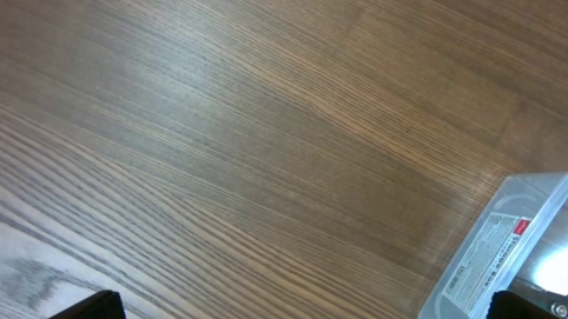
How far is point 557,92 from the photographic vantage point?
330 millimetres

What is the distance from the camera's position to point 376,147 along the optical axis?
336mm

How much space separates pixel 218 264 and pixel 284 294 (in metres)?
0.065

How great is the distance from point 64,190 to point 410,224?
0.308 m

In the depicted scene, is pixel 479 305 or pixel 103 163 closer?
pixel 479 305

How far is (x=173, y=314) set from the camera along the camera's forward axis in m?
0.342

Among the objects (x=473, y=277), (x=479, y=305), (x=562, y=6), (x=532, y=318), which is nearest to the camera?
(x=532, y=318)

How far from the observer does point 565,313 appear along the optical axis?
1.042 feet

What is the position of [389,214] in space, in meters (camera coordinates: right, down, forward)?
(0.095, 0.050, 0.335)

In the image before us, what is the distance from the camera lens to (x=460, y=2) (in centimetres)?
33.4

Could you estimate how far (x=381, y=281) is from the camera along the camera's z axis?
13.20 inches

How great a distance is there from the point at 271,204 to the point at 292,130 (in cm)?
6.8

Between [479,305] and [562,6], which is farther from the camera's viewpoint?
[562,6]

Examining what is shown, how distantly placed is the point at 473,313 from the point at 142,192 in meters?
0.279

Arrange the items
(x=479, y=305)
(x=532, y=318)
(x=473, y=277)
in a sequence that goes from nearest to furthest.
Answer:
(x=532, y=318) → (x=479, y=305) → (x=473, y=277)

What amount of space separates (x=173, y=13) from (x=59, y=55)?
4.18 inches

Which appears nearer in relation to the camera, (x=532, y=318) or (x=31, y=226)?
(x=532, y=318)

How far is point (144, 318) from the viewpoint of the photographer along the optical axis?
1.127 feet

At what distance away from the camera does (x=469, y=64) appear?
1.093ft

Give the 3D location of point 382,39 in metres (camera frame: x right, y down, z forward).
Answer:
(0.087, -0.106, 0.336)

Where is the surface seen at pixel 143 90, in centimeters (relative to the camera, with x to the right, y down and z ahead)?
(-12.2, -6.0, 34.4)

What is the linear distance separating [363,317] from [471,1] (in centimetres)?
29.9

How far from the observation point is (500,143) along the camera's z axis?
0.332 metres
